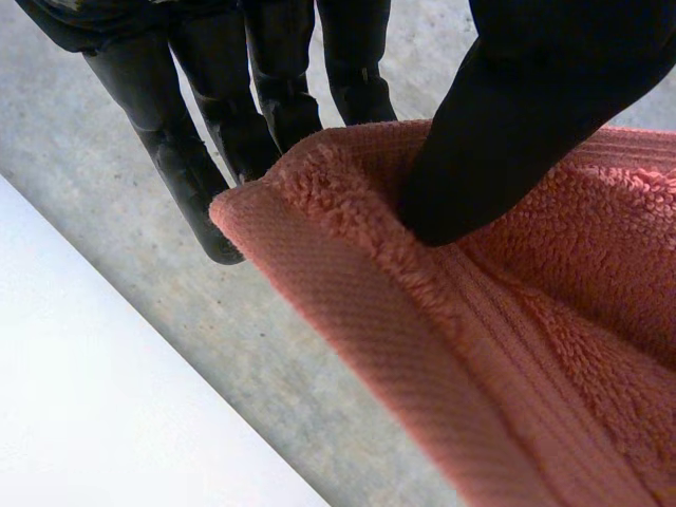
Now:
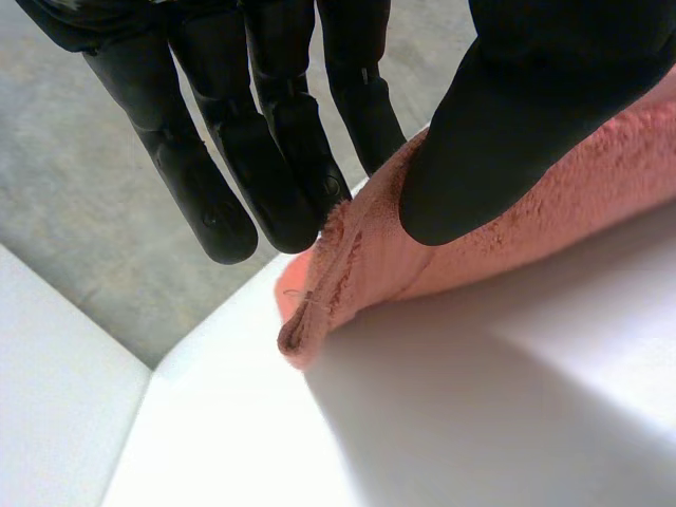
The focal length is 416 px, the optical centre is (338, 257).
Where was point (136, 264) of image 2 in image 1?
[404, 491]
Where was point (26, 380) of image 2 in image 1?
out of view
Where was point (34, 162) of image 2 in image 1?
[325, 410]
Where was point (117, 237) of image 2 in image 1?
[388, 467]
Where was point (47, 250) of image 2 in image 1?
[334, 482]
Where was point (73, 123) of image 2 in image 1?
[353, 377]
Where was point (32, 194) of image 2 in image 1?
[324, 436]
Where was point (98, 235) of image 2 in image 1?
[373, 466]
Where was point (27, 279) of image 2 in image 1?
out of view
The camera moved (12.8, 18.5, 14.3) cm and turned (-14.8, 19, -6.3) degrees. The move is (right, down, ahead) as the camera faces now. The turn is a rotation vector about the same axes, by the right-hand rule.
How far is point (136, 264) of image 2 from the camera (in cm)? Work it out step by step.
In image 1: (404, 491)
Lens distortion: small
Corrected for the turn = (404, 491) rotated by (14.8, -19, 6.3) degrees = (246, 364)
Parallax in x = 246 − 136 = 110 px
Pixels from centre = 246 − 338 = -92 px
Depth = (focal length × move right − pixels from centre × move ahead) / parallax = (416 × 12.8 − (-92) × 14.3) / 110 = (5324.8 − (-1315.6)) / 110 = 6640.4 / 110 = 60.4 cm
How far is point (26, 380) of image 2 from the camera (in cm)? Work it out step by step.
In image 1: out of view, so can't triangulate
Depth ≈ 40.9 cm
